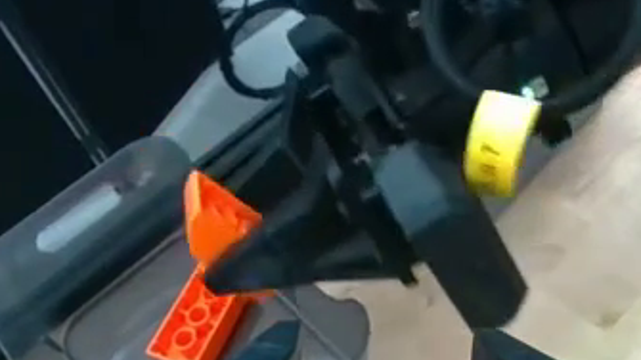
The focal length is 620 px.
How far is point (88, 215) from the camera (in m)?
0.36
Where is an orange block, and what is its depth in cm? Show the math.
Location: (194, 336)
Edges: (171, 310), (225, 344)
Apparent size = sqrt((225 - 171)**2 + (344 - 310)**2) = 64 px
Real size ~ 3.7 cm
Depth = focal length * real size / apparent size = 620 * 3.7 / 64 = 35.8 cm
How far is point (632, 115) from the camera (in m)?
0.41
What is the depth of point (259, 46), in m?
1.70
